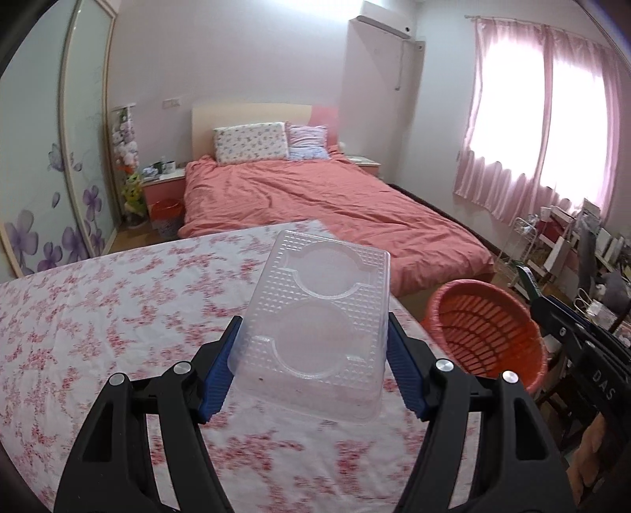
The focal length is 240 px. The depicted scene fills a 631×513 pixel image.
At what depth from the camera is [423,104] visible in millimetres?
2444

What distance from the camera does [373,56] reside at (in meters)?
2.09

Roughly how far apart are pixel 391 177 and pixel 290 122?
1.74m

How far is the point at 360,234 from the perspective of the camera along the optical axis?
106.1 cm

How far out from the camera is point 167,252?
1.347 ft

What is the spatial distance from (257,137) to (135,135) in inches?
47.91

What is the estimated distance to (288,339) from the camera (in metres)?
0.10

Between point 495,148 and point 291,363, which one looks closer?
point 291,363

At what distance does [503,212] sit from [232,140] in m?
2.62

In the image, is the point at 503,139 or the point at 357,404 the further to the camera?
the point at 503,139

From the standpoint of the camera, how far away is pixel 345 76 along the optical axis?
7.072ft

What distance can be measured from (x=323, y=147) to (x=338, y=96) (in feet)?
2.28

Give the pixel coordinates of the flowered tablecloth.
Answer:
(98, 315)

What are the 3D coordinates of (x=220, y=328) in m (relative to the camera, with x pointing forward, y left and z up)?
(0.289, 0.122, -0.092)

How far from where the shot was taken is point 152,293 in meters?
0.32

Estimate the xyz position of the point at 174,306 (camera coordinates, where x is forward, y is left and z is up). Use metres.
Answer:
(0.306, 0.203, -0.071)

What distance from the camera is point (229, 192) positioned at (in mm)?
1381

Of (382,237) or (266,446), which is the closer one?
(266,446)

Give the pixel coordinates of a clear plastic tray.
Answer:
(315,308)
